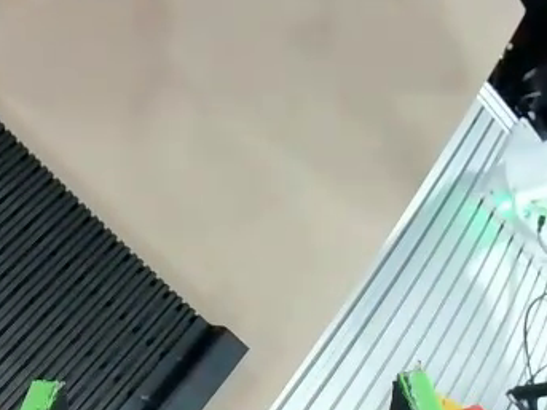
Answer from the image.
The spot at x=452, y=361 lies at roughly 0.840 metres from the camera.
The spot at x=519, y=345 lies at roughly 0.925 metres from the camera.
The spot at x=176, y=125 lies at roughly 0.575 metres from the camera.
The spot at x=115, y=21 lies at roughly 0.582 metres from the camera.
